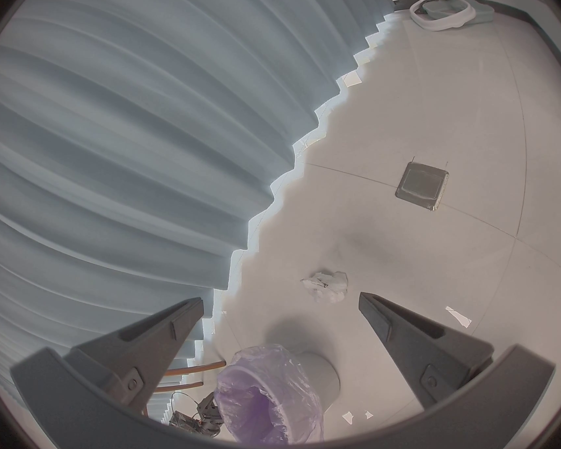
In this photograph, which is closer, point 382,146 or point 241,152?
point 382,146

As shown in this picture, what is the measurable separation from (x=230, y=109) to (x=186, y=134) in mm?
160

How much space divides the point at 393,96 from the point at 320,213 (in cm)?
51.5

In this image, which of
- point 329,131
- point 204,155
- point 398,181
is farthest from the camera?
point 329,131

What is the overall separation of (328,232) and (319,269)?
0.115 meters

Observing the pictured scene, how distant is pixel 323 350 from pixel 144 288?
27.32 inches

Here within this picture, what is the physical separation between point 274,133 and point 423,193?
535 mm

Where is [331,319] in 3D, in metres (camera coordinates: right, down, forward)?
(0.139, 0.261, 0.420)

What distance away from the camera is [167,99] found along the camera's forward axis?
355 millimetres

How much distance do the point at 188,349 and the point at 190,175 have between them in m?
0.942

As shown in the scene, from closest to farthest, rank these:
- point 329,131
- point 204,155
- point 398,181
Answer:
point 398,181 → point 204,155 → point 329,131

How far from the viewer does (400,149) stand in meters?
0.405

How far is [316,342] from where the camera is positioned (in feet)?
1.394

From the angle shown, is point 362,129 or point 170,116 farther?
point 362,129

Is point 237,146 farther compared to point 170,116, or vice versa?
point 237,146

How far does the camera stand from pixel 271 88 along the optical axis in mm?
478

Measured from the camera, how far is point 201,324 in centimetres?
80.1

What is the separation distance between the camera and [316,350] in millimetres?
417

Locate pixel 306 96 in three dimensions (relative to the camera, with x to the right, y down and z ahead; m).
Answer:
(0.101, -0.507, 0.565)

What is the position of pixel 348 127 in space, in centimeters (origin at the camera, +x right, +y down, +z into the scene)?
(25.7, -36.5, 55.6)

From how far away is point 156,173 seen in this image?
0.458m

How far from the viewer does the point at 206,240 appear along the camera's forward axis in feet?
2.038

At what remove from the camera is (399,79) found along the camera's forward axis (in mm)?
424
